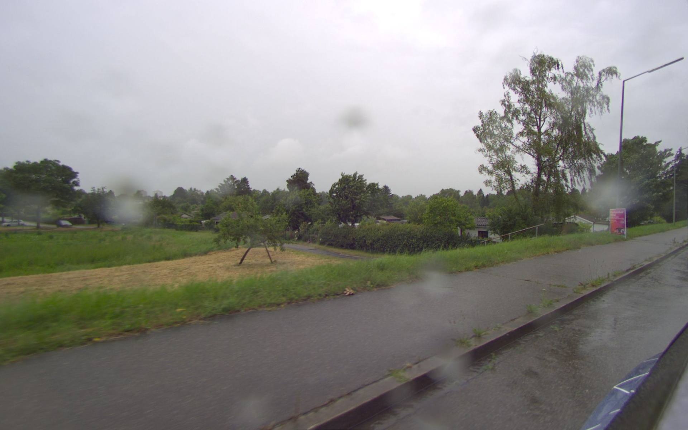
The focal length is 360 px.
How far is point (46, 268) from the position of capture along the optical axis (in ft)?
74.7

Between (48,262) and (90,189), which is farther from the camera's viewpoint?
(90,189)

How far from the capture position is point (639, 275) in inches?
344

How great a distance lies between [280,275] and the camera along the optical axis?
15.1 meters

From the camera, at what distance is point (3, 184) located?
61.4 m

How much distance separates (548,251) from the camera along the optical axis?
11394mm

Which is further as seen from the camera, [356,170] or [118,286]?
[356,170]

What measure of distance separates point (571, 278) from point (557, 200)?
25.7 meters

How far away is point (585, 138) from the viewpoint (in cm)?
2666

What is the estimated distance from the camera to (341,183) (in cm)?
3348

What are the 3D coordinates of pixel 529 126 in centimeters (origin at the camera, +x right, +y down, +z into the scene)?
(1416, -605, 2645)

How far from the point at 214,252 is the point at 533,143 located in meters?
26.1

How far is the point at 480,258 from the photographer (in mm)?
8872

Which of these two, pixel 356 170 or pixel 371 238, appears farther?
pixel 356 170

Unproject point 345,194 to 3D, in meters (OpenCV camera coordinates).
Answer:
(0.58, -1.50, 34.10)

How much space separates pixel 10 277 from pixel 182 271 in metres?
10.3

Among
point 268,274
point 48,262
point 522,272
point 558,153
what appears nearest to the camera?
point 522,272

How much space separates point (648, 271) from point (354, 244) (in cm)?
2139

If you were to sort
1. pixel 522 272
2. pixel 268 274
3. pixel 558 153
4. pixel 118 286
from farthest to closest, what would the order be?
pixel 558 153
pixel 268 274
pixel 118 286
pixel 522 272

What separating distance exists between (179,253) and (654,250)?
29.0m

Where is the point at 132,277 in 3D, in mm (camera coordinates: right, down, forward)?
(-9699, 3004, 16632)

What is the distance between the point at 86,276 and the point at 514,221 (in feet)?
90.0

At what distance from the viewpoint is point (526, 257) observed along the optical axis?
10.2 metres
